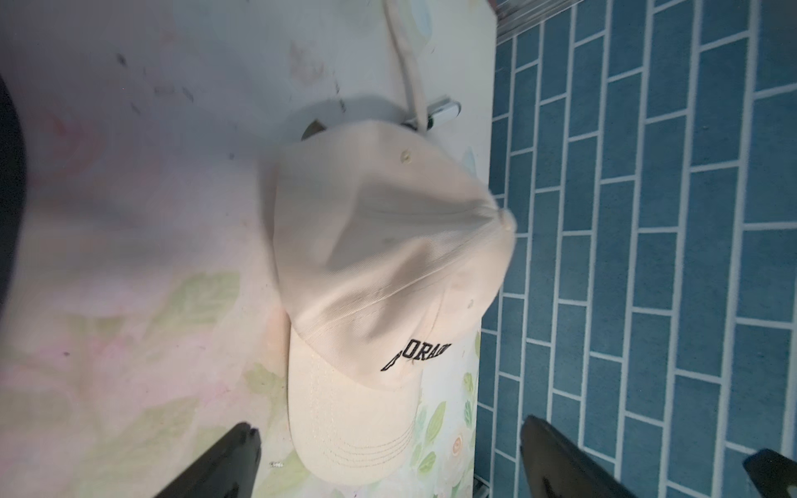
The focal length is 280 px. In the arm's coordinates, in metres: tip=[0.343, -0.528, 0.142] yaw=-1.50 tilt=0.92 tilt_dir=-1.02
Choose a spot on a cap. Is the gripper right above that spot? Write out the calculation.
Cap: pixel (394, 234)
Going straight down, the gripper lands at: (242, 341)
Gap right in the image ≈ 0.058 m
Gap up in the image ≈ 0.061 m
Image right, in the arm's axes = (cos(yaw), sin(yaw)) = (cos(-1.50), sin(-1.50)) = (0.071, -0.997)
Image up, in the arm's axes = (-sin(yaw), cos(yaw)) = (0.997, 0.071)
Move = gap right * image right + gap up * image up = 0.058 * (0.071, -0.997) + 0.061 * (0.997, 0.071) = (0.065, -0.053) m
Target = tip + move = (0.343, -0.528) + (0.065, -0.053) = (0.408, -0.581) m
Length of the move = sqrt(0.065^2 + (-0.053)^2) = 0.084 m
Lined up (within 0.02 m)? 0.084 >= 0.02, so no
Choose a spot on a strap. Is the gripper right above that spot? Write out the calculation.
Strap: pixel (397, 30)
Going straight down, the gripper lands at: (242, 341)
Gap right in the image ≈ 0.144 m
Gap up in the image ≈ 0.236 m
Image right, in the arm's axes = (cos(yaw), sin(yaw)) = (cos(-1.50), sin(-1.50)) = (0.071, -0.997)
Image up, in the arm's axes = (-sin(yaw), cos(yaw)) = (0.997, 0.071)
Move = gap right * image right + gap up * image up = 0.144 * (0.071, -0.997) + 0.236 * (0.997, 0.071) = (0.246, -0.127) m
Target = tip + move = (0.343, -0.528) + (0.246, -0.127) = (0.589, -0.655) m
Length of the move = sqrt(0.246^2 + (-0.127)^2) = 0.277 m
Lined up (within 0.02 m)? 0.277 >= 0.02, so no
